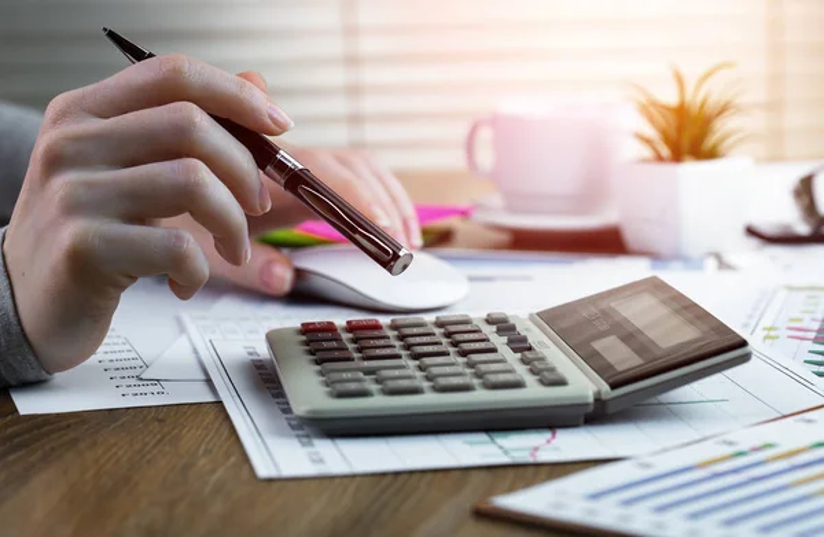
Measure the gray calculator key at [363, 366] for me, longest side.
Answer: about 3.2 cm
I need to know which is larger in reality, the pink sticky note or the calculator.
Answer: the calculator
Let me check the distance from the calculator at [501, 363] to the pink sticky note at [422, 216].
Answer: about 42.0 cm
